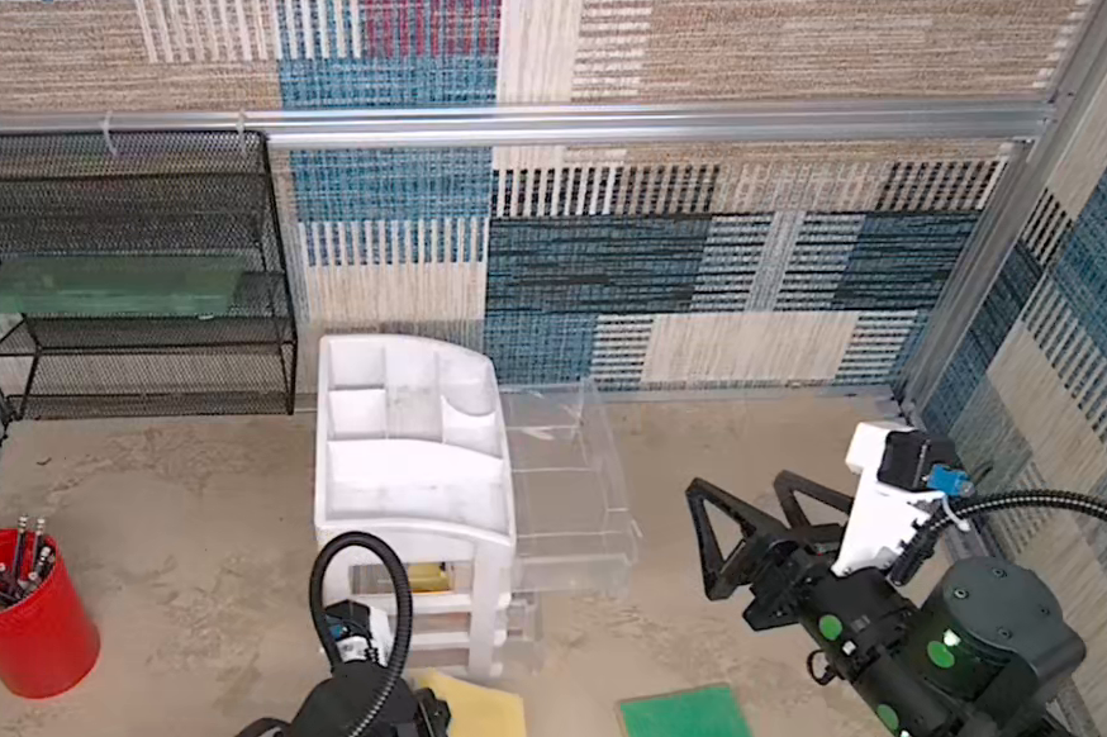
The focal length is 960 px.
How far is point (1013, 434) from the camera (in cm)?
107.7
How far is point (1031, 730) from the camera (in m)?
0.540
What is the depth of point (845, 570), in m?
0.579
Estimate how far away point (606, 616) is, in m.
1.039
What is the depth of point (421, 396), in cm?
95.0
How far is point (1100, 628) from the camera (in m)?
0.947
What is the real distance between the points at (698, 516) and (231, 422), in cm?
74.2
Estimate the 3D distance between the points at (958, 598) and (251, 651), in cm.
70.0
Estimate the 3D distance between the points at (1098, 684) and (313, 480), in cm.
80.3
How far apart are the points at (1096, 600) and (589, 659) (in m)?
0.502
